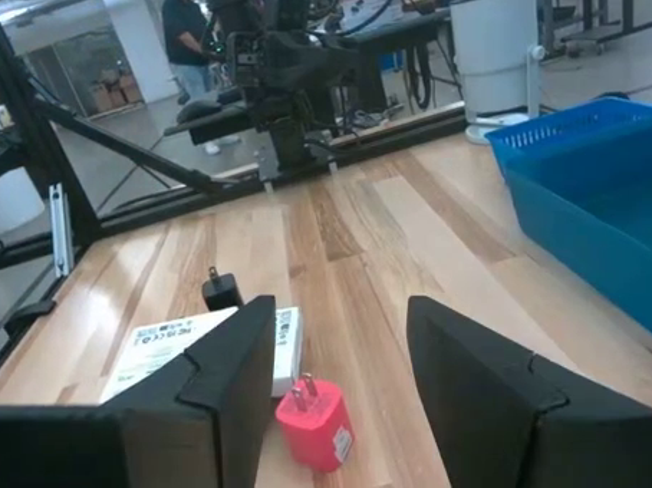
How far is the small blue bin located at [636, 200] displaced sideways from the gripper fingers in mm? No need to be exact. Format: JSON Count right as positive. -> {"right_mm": 306}
How far ahead, along the approach direction, is the small blue bin located at [636, 200] from the gripper fingers in mm? No need to be exact. Format: JSON -> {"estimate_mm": 321}
